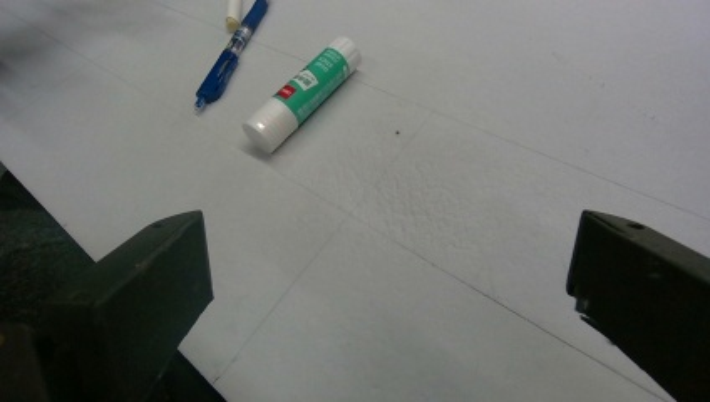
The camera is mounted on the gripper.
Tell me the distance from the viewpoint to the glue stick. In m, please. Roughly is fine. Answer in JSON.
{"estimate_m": 0.23}
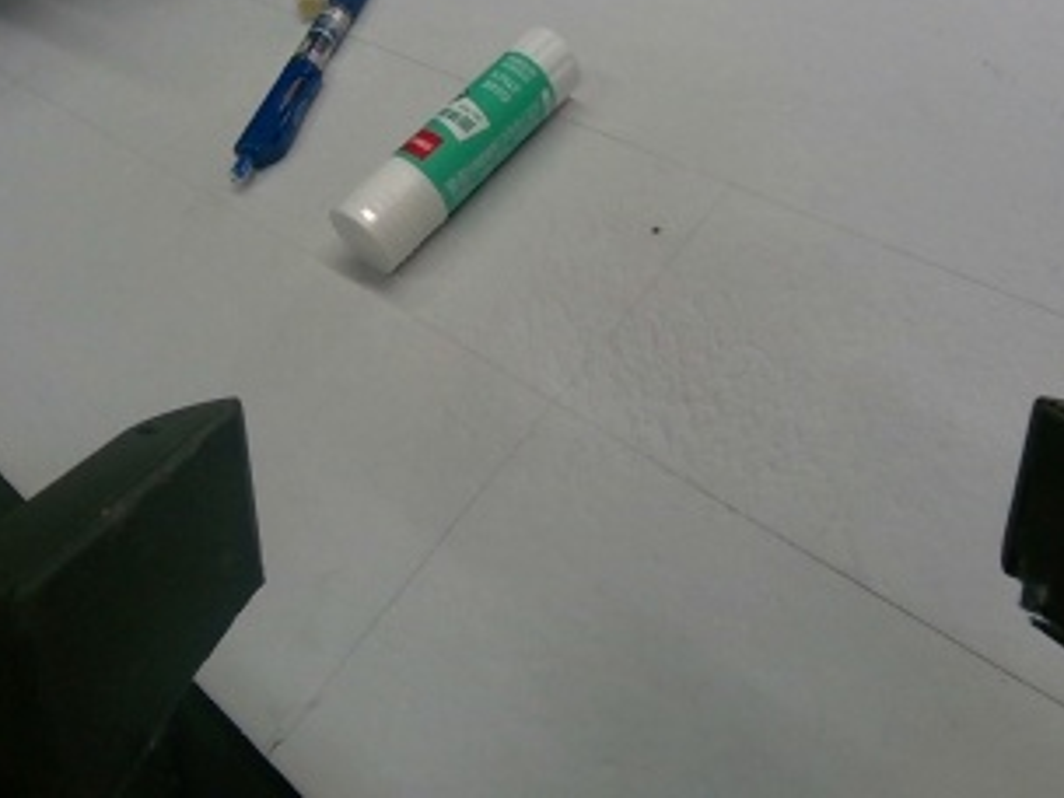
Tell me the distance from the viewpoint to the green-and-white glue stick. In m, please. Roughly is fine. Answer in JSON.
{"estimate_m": 0.24}
